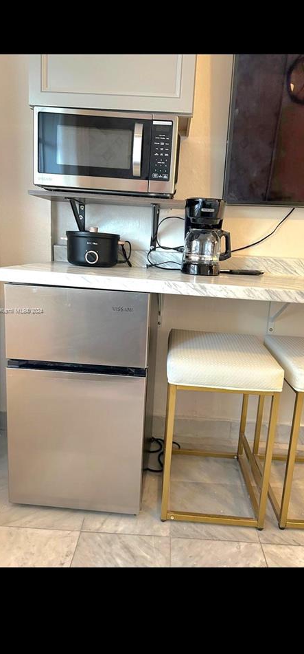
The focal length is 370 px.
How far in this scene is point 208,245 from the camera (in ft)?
4.46

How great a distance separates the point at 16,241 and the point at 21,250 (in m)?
0.04

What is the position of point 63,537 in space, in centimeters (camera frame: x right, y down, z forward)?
(-29, 68, 125)

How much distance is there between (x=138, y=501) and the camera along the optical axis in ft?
4.32

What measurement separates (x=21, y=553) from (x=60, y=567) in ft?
0.45

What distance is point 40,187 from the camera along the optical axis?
144 centimetres

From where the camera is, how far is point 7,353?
3.97 ft

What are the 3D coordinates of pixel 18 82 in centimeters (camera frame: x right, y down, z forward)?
(-56, -103, 154)

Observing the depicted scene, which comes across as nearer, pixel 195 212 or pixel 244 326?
pixel 195 212

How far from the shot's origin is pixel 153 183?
125cm

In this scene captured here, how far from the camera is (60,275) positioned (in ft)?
3.67

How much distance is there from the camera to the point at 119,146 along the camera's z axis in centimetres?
124

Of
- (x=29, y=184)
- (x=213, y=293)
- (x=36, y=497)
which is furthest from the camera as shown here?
(x=29, y=184)

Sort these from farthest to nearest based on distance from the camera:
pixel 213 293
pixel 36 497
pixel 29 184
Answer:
pixel 29 184, pixel 36 497, pixel 213 293

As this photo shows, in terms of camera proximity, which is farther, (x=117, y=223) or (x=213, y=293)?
(x=117, y=223)

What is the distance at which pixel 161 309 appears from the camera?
1.73m

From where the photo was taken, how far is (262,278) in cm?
144

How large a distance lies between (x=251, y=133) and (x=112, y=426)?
1.24 m

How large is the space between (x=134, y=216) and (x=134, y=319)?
66 cm

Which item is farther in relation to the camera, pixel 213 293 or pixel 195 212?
pixel 195 212

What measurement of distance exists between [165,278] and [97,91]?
2.18ft

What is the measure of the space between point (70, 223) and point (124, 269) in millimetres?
431

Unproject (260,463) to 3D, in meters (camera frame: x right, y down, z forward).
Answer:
(0.48, 0.60, 1.69)
